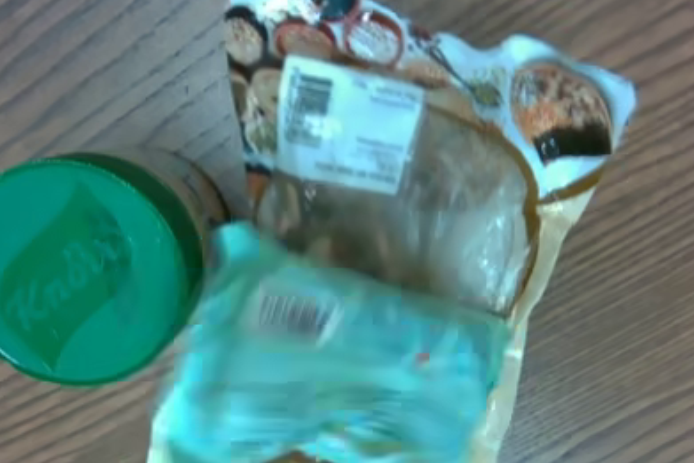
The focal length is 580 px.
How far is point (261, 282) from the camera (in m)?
0.185
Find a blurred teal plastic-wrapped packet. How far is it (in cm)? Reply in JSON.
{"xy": [345, 368], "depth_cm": 18.7}
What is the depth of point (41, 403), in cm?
25.9
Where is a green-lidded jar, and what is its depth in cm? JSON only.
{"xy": [75, 265], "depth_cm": 15.9}
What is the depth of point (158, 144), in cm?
22.8
